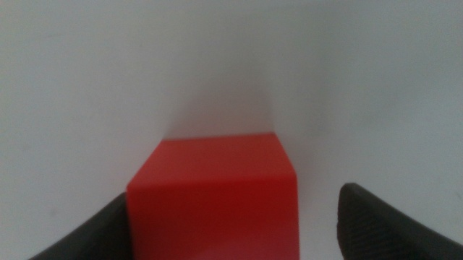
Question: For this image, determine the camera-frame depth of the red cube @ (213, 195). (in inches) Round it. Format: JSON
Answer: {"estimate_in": 4}

